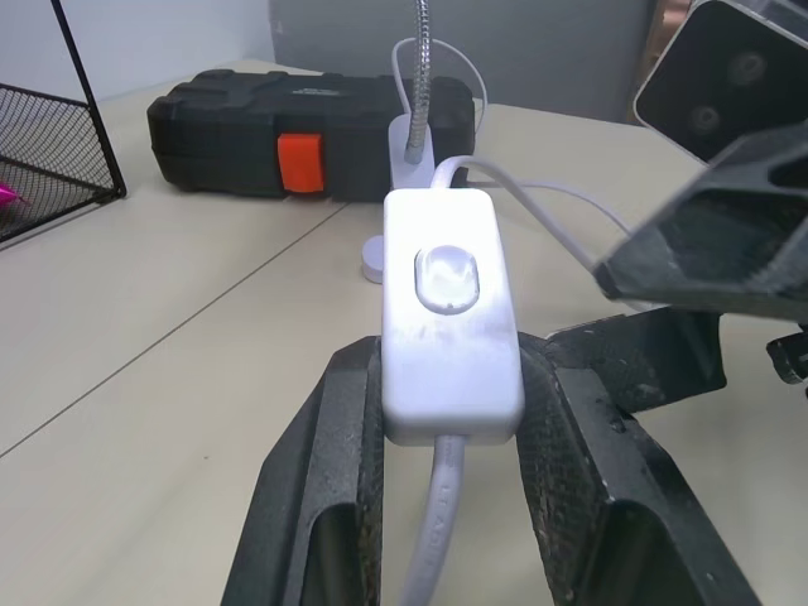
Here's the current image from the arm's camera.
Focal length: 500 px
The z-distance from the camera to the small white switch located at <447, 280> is 9 centimetres.
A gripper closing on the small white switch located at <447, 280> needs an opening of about 1 centimetre.
